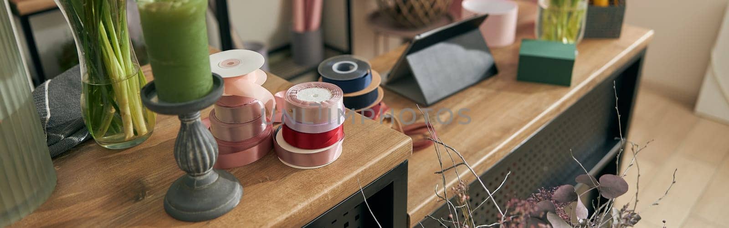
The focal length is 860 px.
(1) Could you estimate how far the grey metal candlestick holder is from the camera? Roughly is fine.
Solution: 874 millimetres
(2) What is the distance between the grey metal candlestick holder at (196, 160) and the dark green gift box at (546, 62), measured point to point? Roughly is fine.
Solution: 735 millimetres
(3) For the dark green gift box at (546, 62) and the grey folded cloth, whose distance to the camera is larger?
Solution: the dark green gift box
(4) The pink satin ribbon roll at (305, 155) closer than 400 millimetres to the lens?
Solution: no
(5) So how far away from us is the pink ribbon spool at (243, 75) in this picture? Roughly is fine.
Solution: 935 millimetres
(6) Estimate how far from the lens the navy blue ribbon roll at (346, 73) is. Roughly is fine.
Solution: 1145 millimetres
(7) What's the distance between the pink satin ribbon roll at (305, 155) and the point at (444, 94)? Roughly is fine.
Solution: 475 millimetres
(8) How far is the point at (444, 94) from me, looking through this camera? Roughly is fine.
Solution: 1389 millimetres
